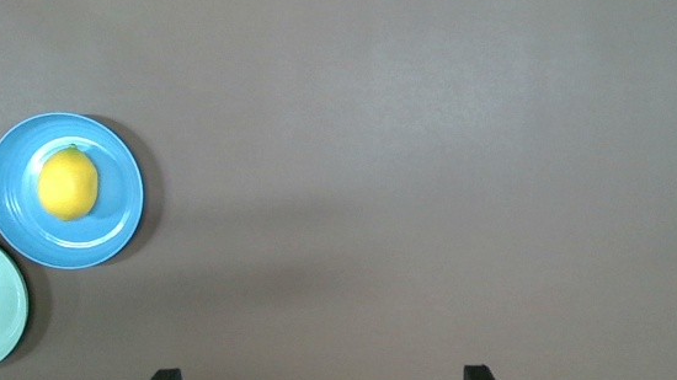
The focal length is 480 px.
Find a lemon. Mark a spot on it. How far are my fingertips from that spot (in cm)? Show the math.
Where the fingertips would meet: pixel (324, 373), depth ≈ 16.4 cm
Lemon: pixel (67, 188), depth ≈ 55.7 cm
Forward = object depth - fingertip depth = 55.7 - 16.4 = 39.3 cm
Right of the fingertips ≈ -33.0 cm
Down from the fingertips ≈ -7.3 cm
Total distance = √(forward² + right² + down²) = √(39.3² + (-33.0)² + (-7.3)²) = 51.8 cm
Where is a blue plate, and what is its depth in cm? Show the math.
Pixel: (84, 241)
Edge pixels: (64, 113), (64, 268)
Size in the image = 268 - 113 = 155 px
Real size ≈ 19.8 cm
Distance = focal length · real size / size in the image = 480 · 19.8 / 155 = 61.3 cm
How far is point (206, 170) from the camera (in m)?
0.617
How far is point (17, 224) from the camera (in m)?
0.608
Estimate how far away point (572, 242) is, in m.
0.625
